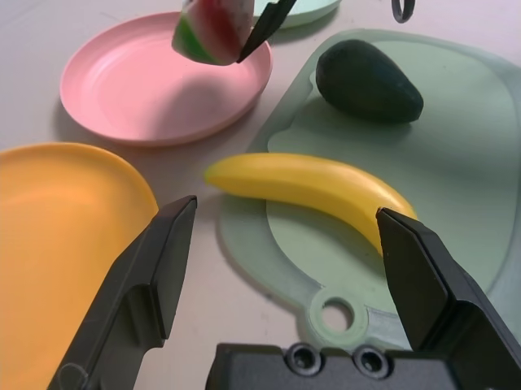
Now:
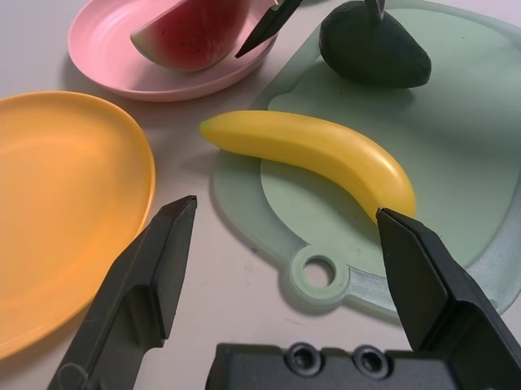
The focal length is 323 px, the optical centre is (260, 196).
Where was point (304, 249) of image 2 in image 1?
[319, 291]
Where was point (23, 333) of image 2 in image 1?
out of view
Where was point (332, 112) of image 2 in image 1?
[330, 147]
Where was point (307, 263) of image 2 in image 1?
[324, 306]
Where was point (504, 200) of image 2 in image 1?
[508, 225]
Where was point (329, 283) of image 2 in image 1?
[348, 326]
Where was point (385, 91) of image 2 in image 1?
[379, 123]
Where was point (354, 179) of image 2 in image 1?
[363, 217]
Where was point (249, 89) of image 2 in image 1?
[246, 129]
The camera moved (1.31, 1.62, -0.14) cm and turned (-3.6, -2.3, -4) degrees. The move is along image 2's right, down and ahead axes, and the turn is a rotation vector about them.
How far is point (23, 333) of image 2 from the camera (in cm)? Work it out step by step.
Match in image 1: out of view, so can't triangulate
Depth ~ 17.3 cm
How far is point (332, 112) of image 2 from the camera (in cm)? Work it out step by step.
Match in image 1: (330, 147)
Lens distortion: small
Without the rotation = (330, 147) rotated by (3.6, 2.3, 4) degrees = (349, 131)
Disparity in y = 131 - 112 = 19 px
Pixels from centre = 131 - 196 = -65 px
Depth = (focal length * move down - pixels from centre * move ahead) / disparity = (323 * 1.62 - (-65) * (-0.14)) / 19 = (523.26 - 9.1) / 19 = 514.16 / 19 = 27.1 cm
